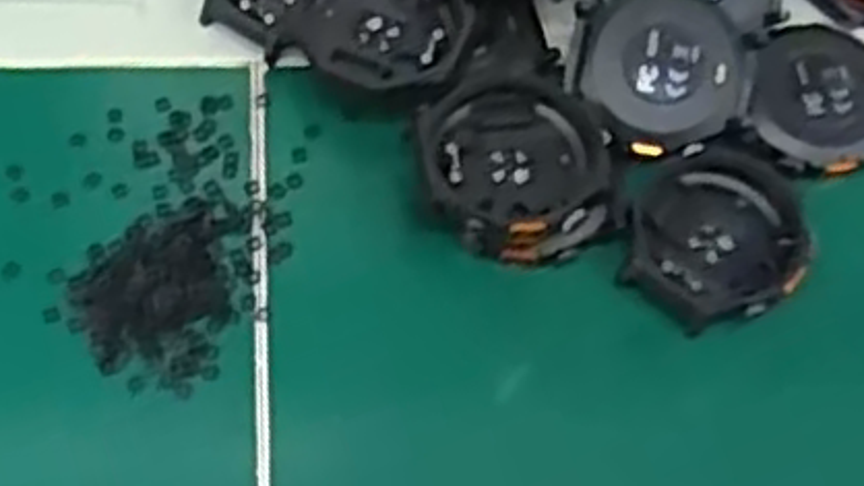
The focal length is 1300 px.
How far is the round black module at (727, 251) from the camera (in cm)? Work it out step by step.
Endpoints: (627, 239), (812, 240)
True span: about 5.2 cm
Apparent span = sqrt((812 - 627)^2 + (240 - 239)^2) = 185 px
Distance = focal length * true span / apparent span = 1300 * 5.2 / 185 = 36.5 cm
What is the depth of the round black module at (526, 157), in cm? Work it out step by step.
Endpoints: (419, 168), (614, 168)
True span: about 5.5 cm
Apparent span = 614 - 419 = 195 px
Distance = focal length * true span / apparent span = 1300 * 5.5 / 195 = 36.7 cm
